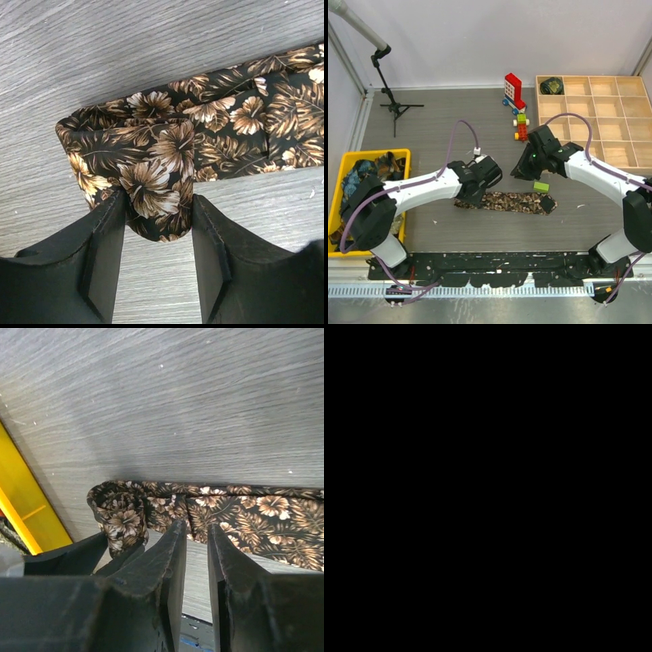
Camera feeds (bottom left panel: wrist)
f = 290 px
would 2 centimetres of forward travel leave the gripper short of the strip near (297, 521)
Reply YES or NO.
YES.

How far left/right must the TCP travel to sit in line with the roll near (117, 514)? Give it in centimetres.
Looks like 7.8 centimetres left.

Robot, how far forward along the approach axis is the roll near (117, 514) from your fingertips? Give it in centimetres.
About 8.5 centimetres, forward only.

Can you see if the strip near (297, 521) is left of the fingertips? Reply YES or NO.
NO.

